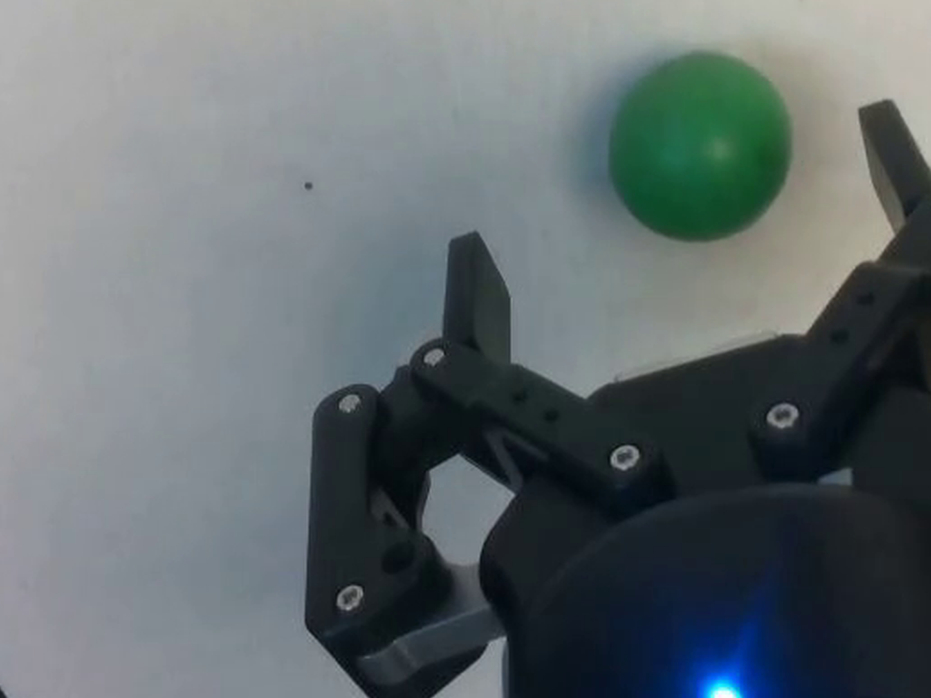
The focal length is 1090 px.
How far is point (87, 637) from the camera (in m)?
0.436
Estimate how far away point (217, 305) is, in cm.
32.7
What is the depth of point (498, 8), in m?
0.265
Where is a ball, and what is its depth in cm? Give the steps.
Position in the image: (700, 143)
Endpoints: (700, 51), (700, 240)
Size in the image = 240 - 51 = 189 px
Actual size: about 4.3 cm
Depth = focal length * actual size / size in the image = 1090 * 4.3 / 189 = 24.8 cm
